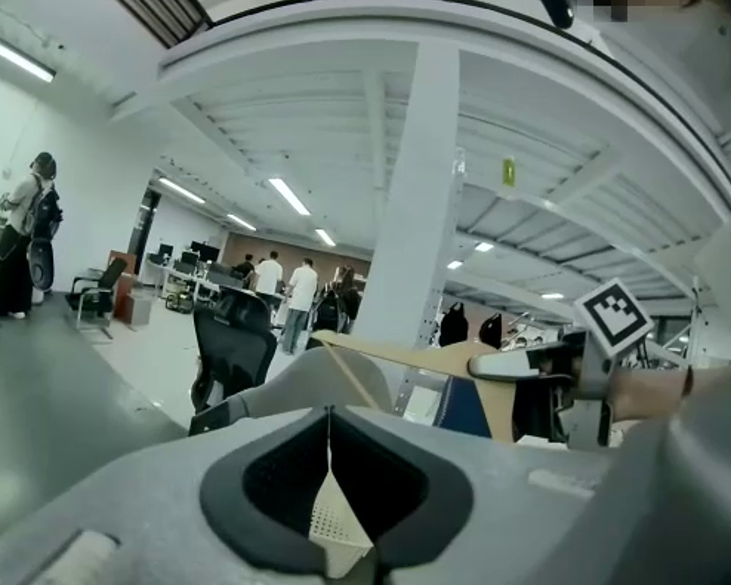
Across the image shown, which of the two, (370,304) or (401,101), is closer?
(370,304)

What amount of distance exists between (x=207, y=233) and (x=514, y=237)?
18.518ft

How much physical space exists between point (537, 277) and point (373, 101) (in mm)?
4386

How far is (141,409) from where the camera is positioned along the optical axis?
84.4 cm

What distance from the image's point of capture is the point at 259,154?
2.663 m

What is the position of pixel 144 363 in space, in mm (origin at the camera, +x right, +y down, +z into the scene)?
(-2213, 726, 1556)

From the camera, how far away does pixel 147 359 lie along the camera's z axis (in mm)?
1655

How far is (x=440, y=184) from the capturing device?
0.771 metres

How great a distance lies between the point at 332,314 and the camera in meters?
2.212

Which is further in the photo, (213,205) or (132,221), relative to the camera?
(213,205)

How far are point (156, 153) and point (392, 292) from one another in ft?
13.387

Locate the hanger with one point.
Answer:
(419, 356)

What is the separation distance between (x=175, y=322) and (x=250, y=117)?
3387mm

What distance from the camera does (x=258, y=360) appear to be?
945 mm

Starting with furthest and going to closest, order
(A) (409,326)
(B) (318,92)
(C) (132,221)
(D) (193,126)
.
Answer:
(C) (132,221) > (D) (193,126) > (B) (318,92) > (A) (409,326)

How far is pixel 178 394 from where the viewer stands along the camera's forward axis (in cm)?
140.4

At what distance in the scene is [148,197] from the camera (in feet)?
10.258

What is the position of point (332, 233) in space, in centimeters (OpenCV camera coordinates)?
(-65.4, -119.8, 438.4)
